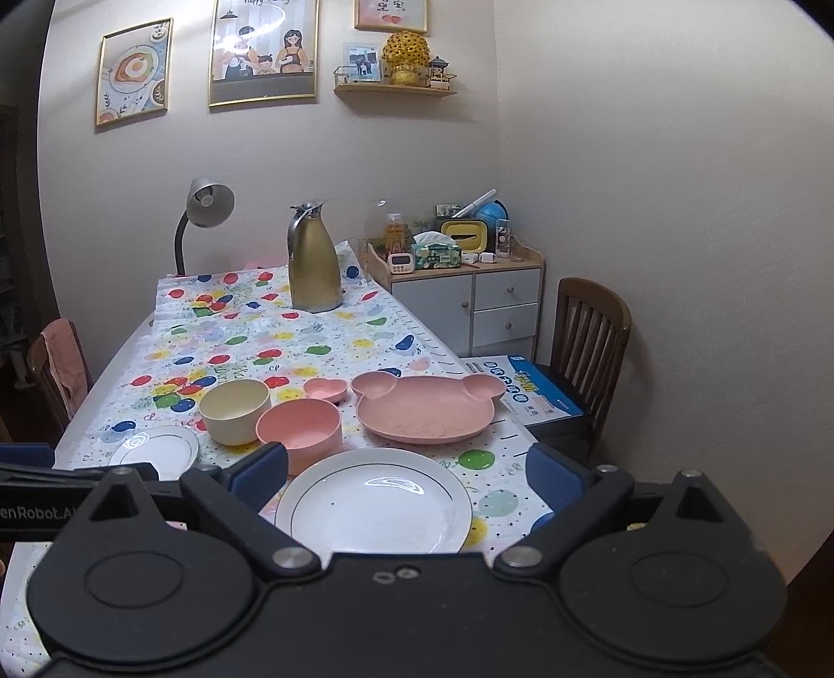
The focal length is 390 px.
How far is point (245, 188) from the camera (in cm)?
116.5
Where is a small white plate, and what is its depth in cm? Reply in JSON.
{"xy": [156, 451], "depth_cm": 47.2}
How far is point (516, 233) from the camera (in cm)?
145.7
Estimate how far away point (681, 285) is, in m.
0.81
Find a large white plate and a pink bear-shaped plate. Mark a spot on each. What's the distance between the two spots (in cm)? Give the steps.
Large white plate: at (373, 503), depth ≈ 41.0 cm
Pink bear-shaped plate: at (425, 407), depth ≈ 58.4 cm
Offset in the image plane ≈ 10.7 cm
Depth offset = 58.4 - 41.0 = 17.4 cm
Distance = √(offset in the image plane² + depth offset²) = √(10.7² + 17.4²) = 20.4 cm
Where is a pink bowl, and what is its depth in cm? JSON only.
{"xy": [299, 430], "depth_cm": 51.4}
